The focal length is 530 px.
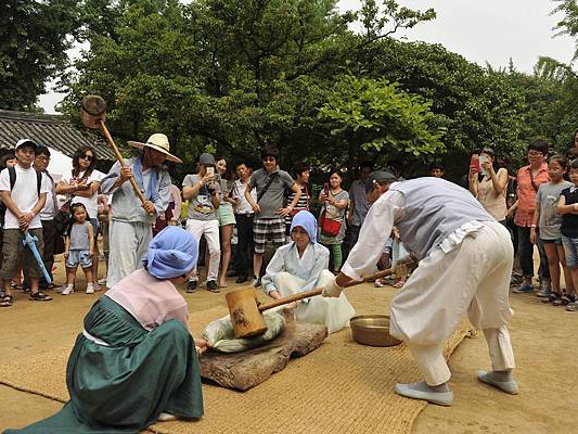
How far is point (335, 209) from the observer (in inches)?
304

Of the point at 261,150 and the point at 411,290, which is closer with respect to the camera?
the point at 411,290

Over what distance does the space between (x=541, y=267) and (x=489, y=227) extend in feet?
13.3

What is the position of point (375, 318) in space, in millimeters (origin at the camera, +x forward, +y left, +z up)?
(4691, -777, -908)

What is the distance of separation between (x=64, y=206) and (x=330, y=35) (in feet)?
18.6

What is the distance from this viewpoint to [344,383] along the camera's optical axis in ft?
11.7

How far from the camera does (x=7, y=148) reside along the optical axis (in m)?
14.3

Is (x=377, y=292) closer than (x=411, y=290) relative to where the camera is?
No

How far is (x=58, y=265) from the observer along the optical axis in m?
9.52

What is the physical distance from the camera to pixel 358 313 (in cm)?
570

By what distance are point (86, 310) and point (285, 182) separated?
122 inches

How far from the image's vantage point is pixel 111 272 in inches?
196

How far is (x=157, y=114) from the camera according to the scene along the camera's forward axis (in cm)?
816

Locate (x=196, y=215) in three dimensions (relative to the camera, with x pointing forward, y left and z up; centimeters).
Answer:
(692, 121, 2)

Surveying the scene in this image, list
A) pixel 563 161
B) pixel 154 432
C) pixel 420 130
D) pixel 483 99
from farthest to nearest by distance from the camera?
pixel 483 99 > pixel 420 130 > pixel 563 161 > pixel 154 432

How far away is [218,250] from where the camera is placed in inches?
272

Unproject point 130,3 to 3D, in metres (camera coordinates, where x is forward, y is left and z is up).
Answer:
(16.58, 4.96, 6.68)

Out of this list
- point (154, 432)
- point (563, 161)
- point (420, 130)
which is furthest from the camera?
point (420, 130)

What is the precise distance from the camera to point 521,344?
4589mm

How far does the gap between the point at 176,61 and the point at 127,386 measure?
6.74 metres

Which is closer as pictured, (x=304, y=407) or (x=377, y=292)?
(x=304, y=407)

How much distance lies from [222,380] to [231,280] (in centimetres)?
432

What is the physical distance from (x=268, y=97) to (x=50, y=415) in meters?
6.53
